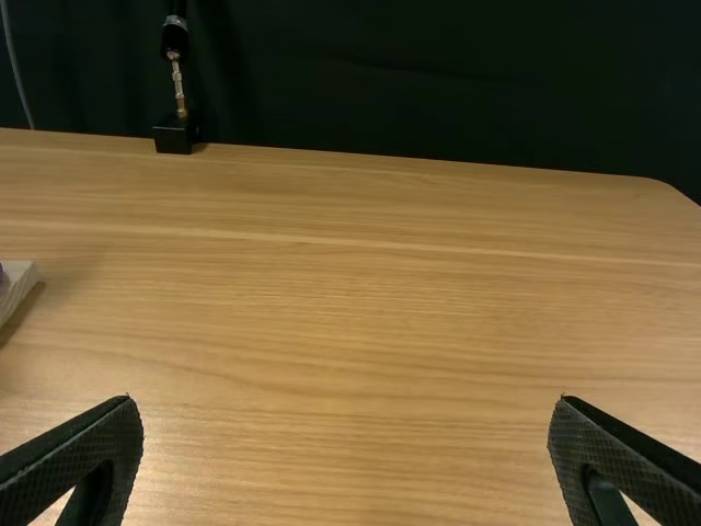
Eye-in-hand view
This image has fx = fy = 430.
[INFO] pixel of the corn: can't see any corn
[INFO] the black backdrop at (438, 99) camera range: 0.66 m
